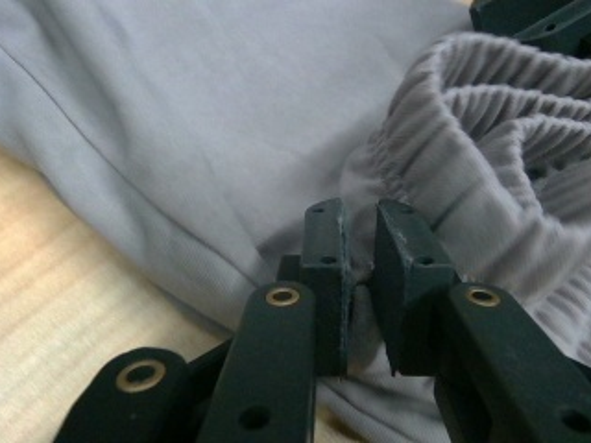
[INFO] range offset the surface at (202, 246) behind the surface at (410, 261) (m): 0.027
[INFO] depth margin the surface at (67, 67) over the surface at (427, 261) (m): 0.058
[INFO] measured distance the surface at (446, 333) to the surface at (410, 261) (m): 0.014
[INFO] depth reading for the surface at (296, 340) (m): 0.062
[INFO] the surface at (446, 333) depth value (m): 0.069
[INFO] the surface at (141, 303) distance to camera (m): 0.118
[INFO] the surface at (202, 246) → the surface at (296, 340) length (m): 0.048
